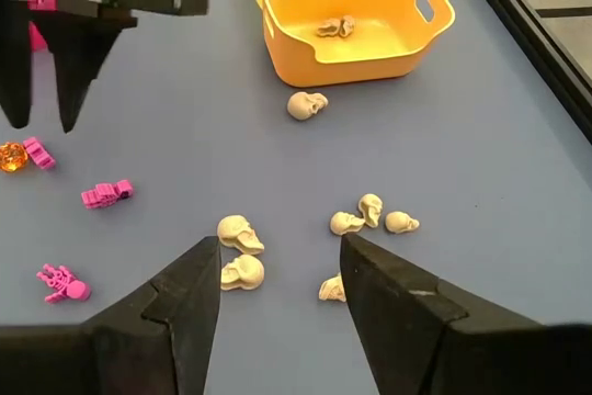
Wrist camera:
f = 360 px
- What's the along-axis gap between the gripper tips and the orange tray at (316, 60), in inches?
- Close to 8.2 in.
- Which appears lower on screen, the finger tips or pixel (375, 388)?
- Pixel (375, 388) is lower in the camera image.
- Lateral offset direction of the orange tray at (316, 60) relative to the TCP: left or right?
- The answer is right.
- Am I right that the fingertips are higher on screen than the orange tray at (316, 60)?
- No.
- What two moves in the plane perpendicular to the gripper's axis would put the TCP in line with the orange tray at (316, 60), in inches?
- It's 1.8 in to the right and 2.3 in up in the gripper's frame.
